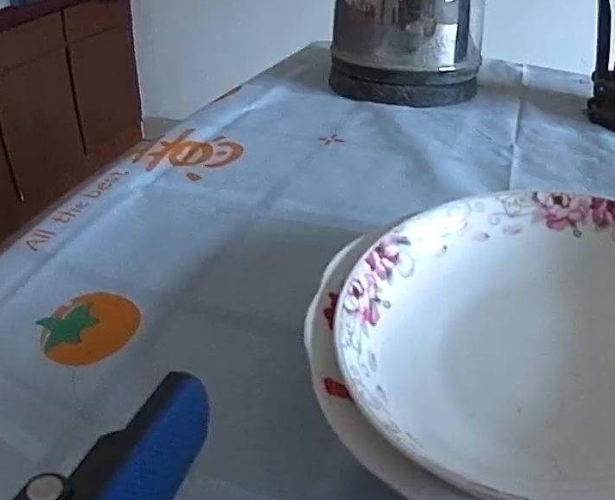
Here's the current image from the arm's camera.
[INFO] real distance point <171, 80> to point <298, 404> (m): 2.318
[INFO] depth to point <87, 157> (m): 2.167
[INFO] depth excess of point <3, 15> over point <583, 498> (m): 1.482
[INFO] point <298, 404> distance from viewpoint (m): 0.206
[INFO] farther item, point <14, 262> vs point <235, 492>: point <14, 262>
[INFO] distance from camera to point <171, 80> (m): 2.275
